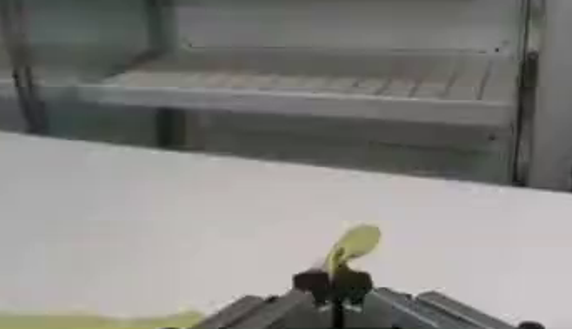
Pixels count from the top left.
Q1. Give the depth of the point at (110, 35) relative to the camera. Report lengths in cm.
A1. 132.3 cm

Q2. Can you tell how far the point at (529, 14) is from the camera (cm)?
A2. 72.0 cm

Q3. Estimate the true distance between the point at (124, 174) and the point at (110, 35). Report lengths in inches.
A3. 34.2 in

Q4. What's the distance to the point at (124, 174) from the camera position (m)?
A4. 0.553 m

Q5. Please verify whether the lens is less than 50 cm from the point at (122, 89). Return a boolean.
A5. False

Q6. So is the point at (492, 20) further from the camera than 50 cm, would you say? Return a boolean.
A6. True

